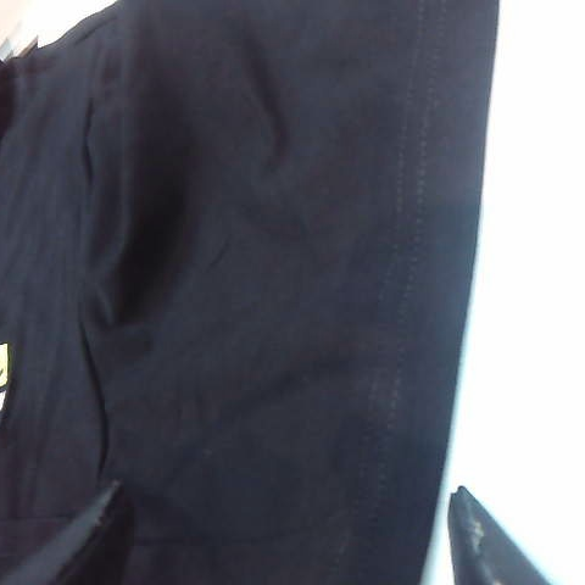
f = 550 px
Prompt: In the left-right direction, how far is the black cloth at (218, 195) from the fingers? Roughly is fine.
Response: Left: 3 cm.

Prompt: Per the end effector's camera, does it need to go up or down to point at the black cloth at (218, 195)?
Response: Up.

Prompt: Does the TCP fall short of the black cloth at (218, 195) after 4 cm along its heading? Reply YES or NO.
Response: YES.

